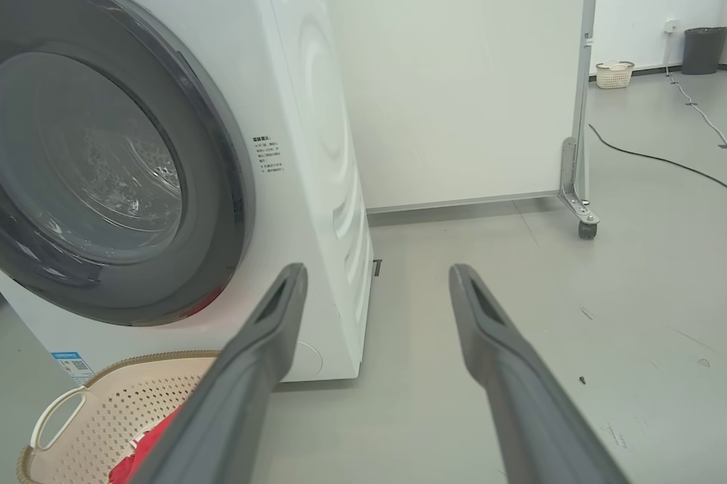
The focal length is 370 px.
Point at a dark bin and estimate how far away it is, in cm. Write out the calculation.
Pixel: (705, 40)
Endpoints: (684, 48), (721, 52)
Apparent size = √((721 − 684)² + (52 − 48)²) = 37 px
Actual size ≈ 20.7 cm
Distance from the camera = focal length × actual size / apparent size = 370 × 20.7 / 37 = 207.0 cm
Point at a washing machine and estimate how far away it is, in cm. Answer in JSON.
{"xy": [121, 131], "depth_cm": 46.0}
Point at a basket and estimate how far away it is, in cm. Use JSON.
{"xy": [141, 388], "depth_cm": 60.9}
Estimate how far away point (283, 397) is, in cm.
64.0
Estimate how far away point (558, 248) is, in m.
0.89
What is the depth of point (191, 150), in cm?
40.1
